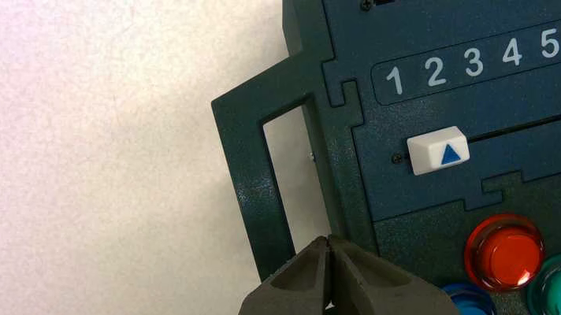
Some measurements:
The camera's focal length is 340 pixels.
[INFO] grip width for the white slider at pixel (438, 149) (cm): 2.0
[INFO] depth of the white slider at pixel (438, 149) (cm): 11.6
